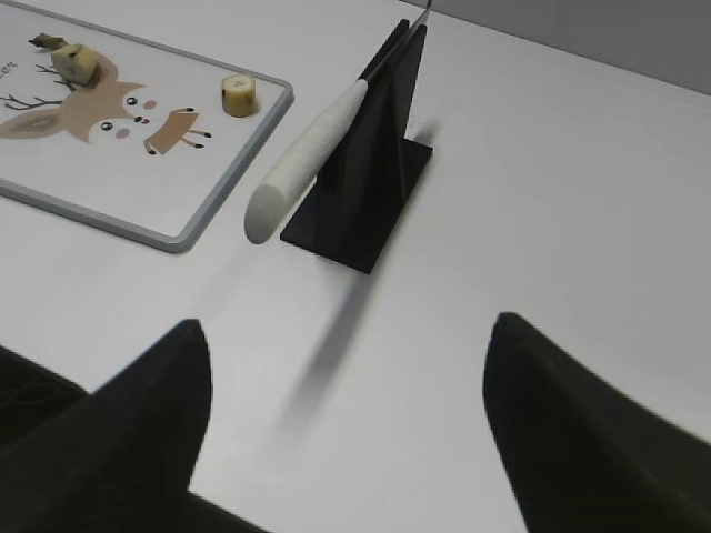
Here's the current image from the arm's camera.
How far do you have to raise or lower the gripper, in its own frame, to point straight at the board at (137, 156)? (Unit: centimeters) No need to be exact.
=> 5 down
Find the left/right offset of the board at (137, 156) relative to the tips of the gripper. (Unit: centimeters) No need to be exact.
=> 17 left
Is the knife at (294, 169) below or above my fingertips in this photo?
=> above
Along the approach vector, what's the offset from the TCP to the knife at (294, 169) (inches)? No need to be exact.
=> 6
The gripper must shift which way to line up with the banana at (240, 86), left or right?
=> left
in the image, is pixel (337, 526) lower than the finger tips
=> yes
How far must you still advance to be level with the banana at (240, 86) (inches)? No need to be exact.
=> 16
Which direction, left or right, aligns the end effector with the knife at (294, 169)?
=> left
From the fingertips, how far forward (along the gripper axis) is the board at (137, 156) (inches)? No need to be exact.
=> 14
